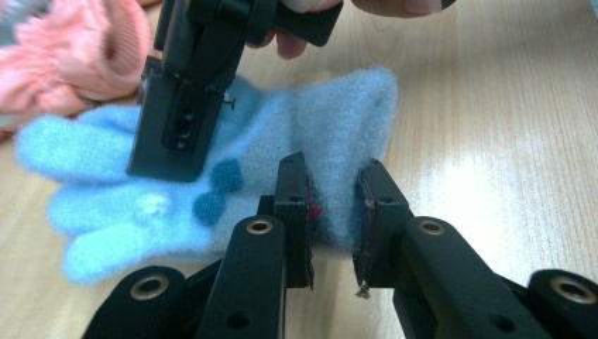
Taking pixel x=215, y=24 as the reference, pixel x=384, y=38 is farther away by 12.1 cm.
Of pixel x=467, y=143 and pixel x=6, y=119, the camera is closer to pixel x=467, y=143.
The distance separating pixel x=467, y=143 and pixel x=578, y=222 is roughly 5.6 cm.
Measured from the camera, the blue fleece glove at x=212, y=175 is 11.5 cm away.
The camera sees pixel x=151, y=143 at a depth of 10.3 cm.
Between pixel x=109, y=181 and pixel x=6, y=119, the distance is 13.1 cm.
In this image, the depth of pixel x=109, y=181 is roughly 11.3 cm.
